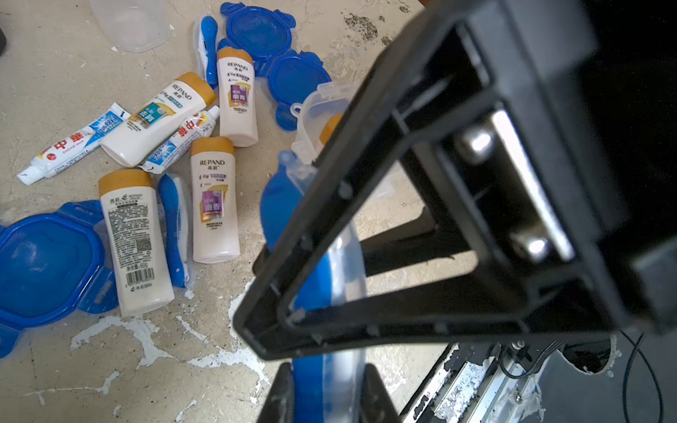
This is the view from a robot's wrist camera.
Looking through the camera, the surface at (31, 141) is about 0.27 m away.
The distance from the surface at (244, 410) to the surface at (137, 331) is 0.11 m.
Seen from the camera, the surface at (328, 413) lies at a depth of 0.09 m.
